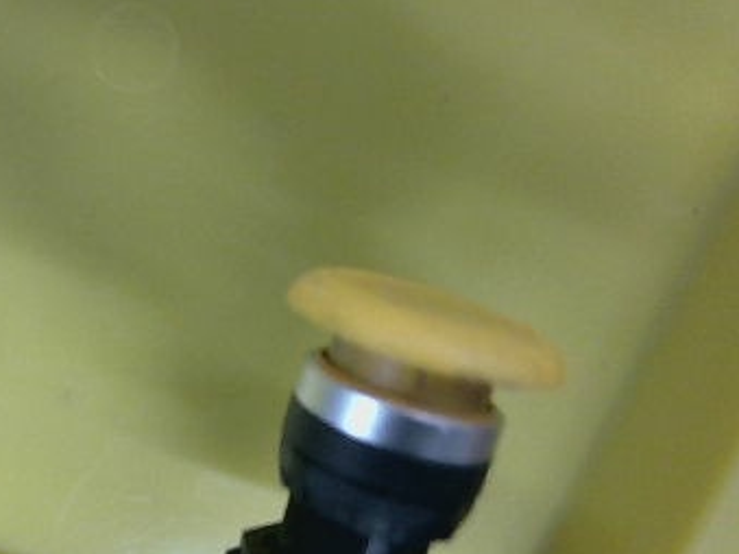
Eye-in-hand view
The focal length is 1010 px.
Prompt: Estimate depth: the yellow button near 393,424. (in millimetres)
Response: In this image, the depth of the yellow button near 393,424 is roughly 144 mm.

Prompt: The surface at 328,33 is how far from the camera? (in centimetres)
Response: From the viewpoint of this photo, the surface at 328,33 is 18.4 cm away.

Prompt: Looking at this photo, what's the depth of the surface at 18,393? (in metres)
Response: Relative to the camera, the surface at 18,393 sits at a depth of 0.189 m.

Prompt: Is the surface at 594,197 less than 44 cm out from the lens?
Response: Yes

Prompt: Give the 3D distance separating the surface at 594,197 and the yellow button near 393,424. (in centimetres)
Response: The distance of the surface at 594,197 from the yellow button near 393,424 is about 7.4 cm.

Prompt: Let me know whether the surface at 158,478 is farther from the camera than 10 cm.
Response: Yes

